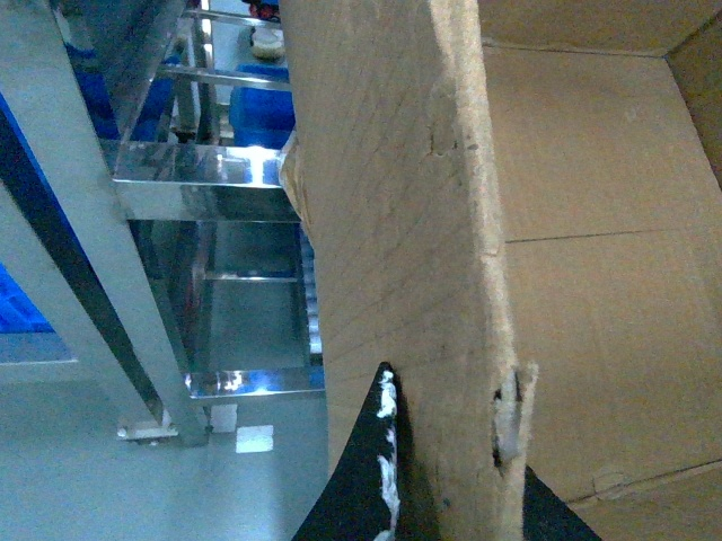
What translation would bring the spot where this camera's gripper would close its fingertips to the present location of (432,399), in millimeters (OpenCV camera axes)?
(1, -3, -25)

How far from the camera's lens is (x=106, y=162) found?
280mm

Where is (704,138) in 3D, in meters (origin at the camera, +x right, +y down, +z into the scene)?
(0.262, -0.114, 0.355)

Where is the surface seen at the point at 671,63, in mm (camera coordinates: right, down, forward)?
(247, -181, 371)

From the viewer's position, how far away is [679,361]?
29.5 centimetres

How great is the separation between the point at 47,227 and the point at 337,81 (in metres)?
0.301

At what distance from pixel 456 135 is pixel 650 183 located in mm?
334

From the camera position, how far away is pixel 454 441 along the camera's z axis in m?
0.072

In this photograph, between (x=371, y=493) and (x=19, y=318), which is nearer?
(x=371, y=493)

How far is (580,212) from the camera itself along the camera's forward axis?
30.9cm

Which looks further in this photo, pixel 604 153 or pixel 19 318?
pixel 19 318

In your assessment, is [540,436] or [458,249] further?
[540,436]

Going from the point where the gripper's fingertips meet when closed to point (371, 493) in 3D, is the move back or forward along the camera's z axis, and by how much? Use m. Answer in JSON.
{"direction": "back", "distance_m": 0.038}

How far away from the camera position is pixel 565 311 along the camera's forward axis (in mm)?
284

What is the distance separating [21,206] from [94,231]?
44mm

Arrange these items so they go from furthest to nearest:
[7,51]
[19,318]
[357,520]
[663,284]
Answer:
[19,318], [663,284], [7,51], [357,520]

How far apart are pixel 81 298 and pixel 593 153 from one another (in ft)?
1.429

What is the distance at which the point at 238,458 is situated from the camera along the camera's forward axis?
0.807 metres

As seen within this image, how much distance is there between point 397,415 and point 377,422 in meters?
0.017

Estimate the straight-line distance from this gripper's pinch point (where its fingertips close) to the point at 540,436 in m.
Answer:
0.193

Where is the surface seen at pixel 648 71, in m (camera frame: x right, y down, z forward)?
(0.225, -0.173, 0.367)

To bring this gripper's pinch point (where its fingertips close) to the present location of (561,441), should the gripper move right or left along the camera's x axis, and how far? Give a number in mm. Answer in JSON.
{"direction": "right", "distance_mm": 101}

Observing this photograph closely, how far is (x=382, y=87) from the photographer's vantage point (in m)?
0.091

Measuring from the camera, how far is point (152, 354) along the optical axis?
0.503 m

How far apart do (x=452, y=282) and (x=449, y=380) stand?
0.015 m

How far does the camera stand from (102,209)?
30.8 cm

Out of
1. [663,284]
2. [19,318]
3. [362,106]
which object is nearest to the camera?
[362,106]
